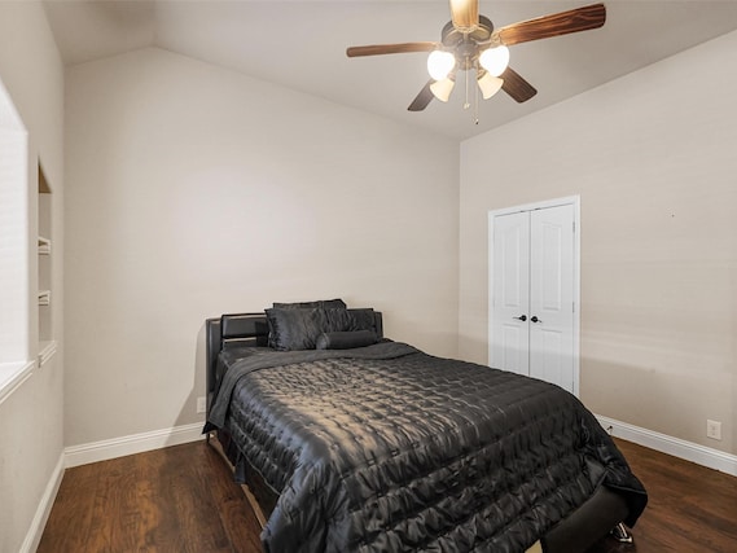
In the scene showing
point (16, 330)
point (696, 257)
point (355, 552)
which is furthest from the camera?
point (696, 257)

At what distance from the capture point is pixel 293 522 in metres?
1.35

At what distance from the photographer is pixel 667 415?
9.57 feet

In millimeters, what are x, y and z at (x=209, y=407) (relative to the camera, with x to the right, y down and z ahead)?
(-1225, 1010, 3166)

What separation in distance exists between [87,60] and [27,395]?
7.68 feet

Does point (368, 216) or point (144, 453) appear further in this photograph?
point (368, 216)

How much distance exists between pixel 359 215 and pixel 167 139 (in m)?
1.78

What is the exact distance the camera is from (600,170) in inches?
133

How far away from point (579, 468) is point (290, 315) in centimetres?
217

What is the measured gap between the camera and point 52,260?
2.43 metres

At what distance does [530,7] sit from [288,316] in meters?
2.66

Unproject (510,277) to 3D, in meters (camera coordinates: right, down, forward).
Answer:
(1.51, 0.01, 4.18)

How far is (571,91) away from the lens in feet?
11.4

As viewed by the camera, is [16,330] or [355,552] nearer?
[355,552]

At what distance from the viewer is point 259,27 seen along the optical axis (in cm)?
279

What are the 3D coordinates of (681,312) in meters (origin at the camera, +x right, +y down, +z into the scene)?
(2.30, 0.27, 2.85)

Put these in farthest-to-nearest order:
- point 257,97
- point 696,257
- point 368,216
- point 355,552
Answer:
1. point 368,216
2. point 257,97
3. point 696,257
4. point 355,552

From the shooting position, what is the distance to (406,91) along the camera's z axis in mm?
3658

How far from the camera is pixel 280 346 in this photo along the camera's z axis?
3076mm

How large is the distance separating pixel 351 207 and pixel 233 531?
2851mm

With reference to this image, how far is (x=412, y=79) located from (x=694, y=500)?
3556mm

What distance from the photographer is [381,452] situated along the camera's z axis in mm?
1464

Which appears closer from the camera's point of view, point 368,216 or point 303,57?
point 303,57
